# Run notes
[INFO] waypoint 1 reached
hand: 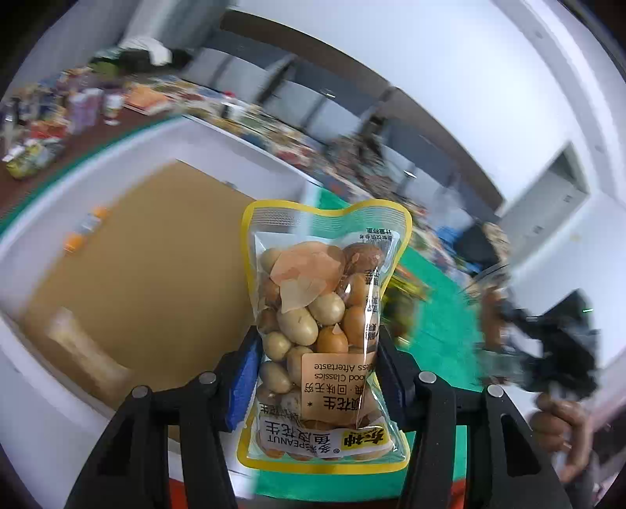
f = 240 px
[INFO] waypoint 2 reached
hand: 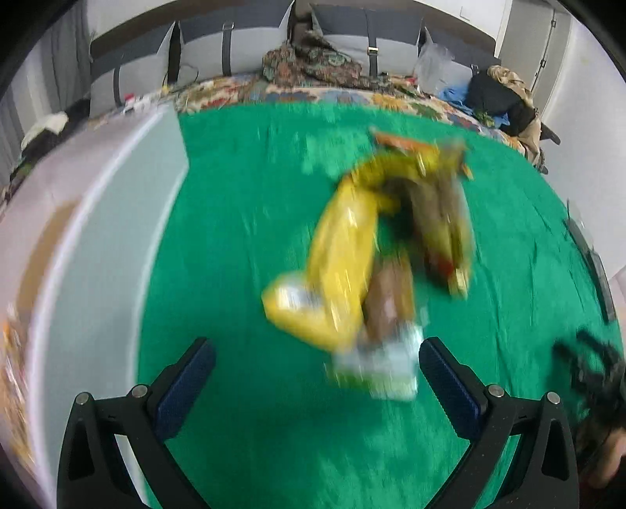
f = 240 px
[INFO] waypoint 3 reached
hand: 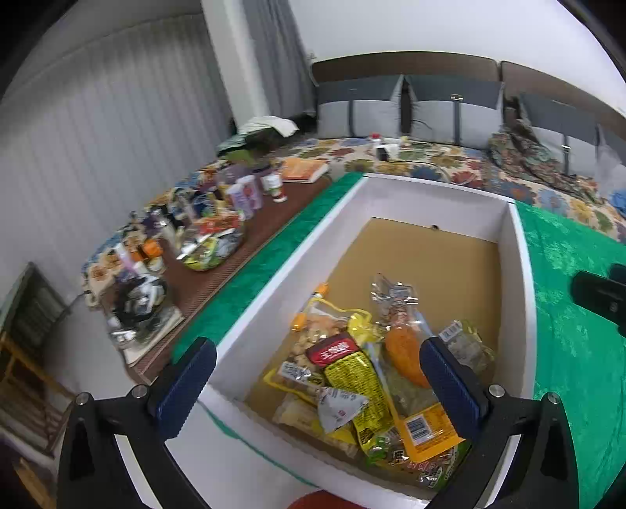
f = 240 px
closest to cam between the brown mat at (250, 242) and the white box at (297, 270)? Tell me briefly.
It's the white box.
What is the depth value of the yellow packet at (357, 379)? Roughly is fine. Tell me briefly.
Estimated at 237 mm.
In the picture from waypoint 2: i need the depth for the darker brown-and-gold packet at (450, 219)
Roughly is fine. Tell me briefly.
The depth is 162 mm.
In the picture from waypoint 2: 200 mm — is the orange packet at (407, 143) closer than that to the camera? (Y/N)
N
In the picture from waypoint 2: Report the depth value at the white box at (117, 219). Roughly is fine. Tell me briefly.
Roughly 134 mm from the viewpoint.
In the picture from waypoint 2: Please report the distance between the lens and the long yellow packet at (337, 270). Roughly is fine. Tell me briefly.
Depth: 182 mm.
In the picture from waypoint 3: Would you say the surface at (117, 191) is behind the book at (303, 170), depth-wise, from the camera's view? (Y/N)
Y
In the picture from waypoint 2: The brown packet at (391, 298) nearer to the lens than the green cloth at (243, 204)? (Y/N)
Y
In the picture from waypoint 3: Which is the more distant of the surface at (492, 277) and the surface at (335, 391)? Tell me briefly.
The surface at (492, 277) is further.
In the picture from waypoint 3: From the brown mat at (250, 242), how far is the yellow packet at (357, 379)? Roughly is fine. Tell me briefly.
Roughly 523 mm in a straight line.
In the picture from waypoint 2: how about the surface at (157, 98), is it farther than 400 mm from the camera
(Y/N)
Y
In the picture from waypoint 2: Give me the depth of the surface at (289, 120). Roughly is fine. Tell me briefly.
I'd estimate 358 mm.
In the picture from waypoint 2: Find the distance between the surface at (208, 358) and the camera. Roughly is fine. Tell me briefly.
100 mm from the camera.
